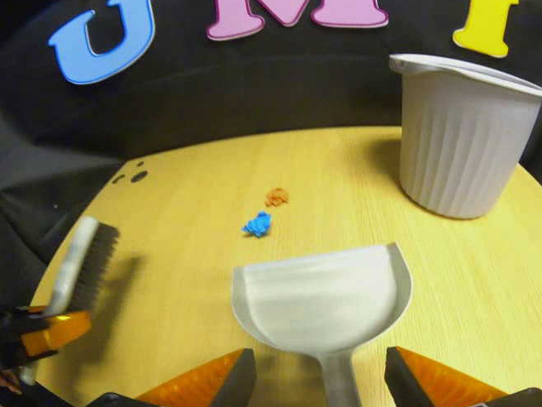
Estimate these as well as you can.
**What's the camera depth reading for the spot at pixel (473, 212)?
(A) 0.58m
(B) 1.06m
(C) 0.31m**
C

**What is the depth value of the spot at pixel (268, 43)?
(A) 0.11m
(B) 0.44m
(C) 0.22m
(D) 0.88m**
B

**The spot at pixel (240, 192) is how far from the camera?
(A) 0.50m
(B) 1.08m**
A

